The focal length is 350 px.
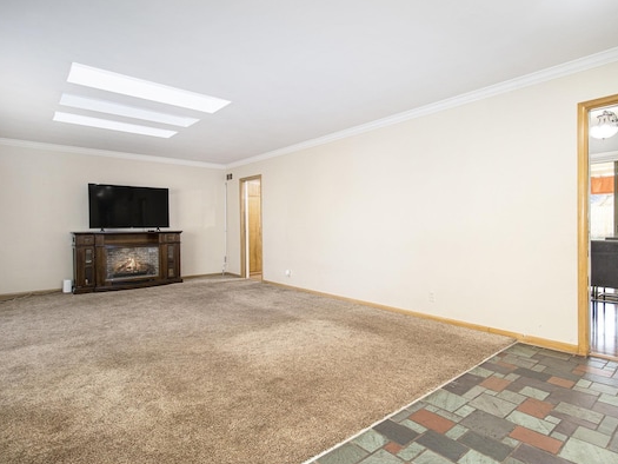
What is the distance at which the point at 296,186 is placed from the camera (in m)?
6.06

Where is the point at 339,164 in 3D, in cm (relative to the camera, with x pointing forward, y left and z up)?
(523, -47, 102)

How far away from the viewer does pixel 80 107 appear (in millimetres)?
4251

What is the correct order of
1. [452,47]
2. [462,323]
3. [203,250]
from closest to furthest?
[452,47], [462,323], [203,250]

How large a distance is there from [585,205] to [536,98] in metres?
1.09

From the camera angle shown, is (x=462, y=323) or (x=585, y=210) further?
(x=462, y=323)

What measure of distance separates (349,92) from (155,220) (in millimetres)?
4867

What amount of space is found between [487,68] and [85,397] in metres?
4.07

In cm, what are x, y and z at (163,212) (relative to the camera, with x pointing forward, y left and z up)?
(697, 286, 38)

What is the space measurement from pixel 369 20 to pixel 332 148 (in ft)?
9.85

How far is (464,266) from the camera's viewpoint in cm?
370

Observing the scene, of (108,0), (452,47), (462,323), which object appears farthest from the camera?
(462,323)

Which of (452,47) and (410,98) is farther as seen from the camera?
(410,98)

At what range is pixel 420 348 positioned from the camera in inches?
122

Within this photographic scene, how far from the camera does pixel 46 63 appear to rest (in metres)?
3.05

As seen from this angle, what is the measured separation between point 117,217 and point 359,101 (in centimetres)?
495

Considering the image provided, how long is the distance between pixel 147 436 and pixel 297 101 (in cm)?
334

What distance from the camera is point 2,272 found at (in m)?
5.74

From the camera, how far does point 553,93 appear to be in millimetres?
3061

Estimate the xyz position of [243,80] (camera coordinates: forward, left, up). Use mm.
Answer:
(3355, 618, 1436)

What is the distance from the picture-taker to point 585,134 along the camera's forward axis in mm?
2893

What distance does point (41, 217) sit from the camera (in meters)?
6.04
